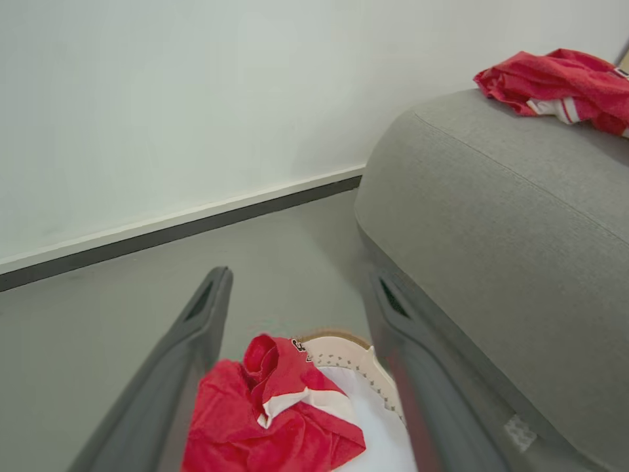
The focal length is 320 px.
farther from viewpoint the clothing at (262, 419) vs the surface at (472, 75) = surface at (472, 75)
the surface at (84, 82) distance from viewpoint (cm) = 44
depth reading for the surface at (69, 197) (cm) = 52
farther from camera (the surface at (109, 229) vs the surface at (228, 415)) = surface at (109, 229)
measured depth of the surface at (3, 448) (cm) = 37
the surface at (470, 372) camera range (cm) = 53
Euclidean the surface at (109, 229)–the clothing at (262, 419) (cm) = 49
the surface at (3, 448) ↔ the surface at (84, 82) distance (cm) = 53
